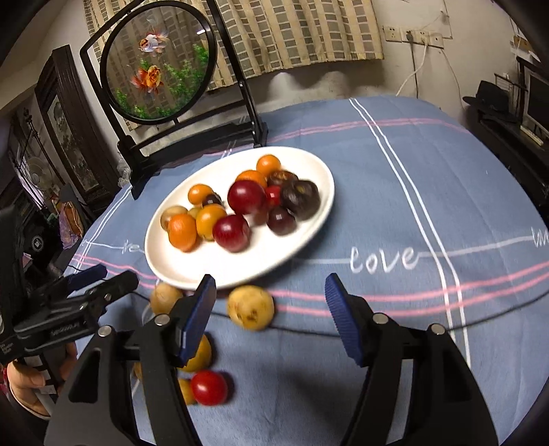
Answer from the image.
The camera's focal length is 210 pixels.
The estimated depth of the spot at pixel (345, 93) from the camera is 83 centimetres.
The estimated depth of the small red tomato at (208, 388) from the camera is 12 centimetres.
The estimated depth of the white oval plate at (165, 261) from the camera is 24 centimetres.
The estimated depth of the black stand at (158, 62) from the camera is 29 centimetres.
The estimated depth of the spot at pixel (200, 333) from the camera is 8 centimetres.
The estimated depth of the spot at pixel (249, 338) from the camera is 16 centimetres.
